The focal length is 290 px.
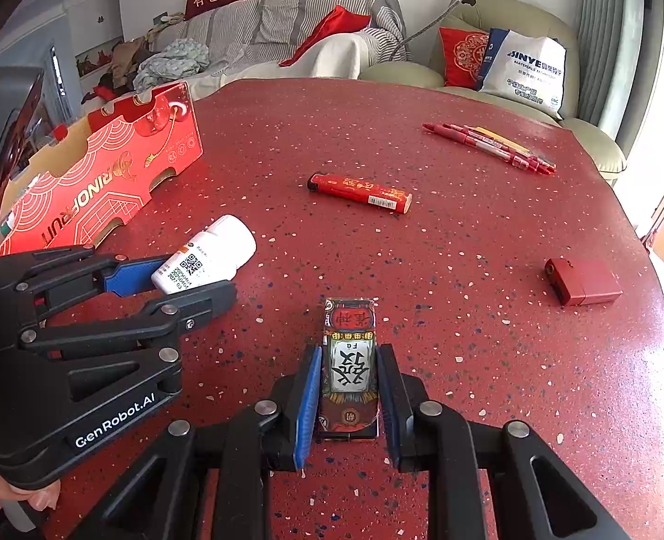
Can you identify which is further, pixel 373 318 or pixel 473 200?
pixel 473 200

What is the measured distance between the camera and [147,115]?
18.9 centimetres

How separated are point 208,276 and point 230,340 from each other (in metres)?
0.034

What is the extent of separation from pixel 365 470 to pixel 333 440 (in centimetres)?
1.9

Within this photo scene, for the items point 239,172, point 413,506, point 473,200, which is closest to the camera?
point 413,506

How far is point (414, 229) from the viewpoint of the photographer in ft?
0.607

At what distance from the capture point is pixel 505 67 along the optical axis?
2.242 feet

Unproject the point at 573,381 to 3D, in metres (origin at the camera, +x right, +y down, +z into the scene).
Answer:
(0.130, 0.059, 0.106)

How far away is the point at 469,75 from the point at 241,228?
4.065ft

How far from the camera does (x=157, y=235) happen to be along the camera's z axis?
19.5cm

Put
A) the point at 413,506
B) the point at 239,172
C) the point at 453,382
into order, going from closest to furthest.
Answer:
1. the point at 413,506
2. the point at 453,382
3. the point at 239,172

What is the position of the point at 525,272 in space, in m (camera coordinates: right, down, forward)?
(0.125, 0.001, 0.157)

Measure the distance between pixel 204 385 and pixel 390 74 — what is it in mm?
1041

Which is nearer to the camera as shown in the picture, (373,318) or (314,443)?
(314,443)

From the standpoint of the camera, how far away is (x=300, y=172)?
0.238m

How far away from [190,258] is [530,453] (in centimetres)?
15.6

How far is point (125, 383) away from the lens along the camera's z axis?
0.209 ft

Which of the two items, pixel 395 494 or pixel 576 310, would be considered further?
pixel 576 310

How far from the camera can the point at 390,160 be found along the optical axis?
0.816ft

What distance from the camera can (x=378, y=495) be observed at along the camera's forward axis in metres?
0.087

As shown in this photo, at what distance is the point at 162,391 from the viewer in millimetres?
76

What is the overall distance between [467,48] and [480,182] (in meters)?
1.182

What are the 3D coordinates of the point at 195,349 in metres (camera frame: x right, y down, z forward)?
(-0.071, 0.040, 0.134)
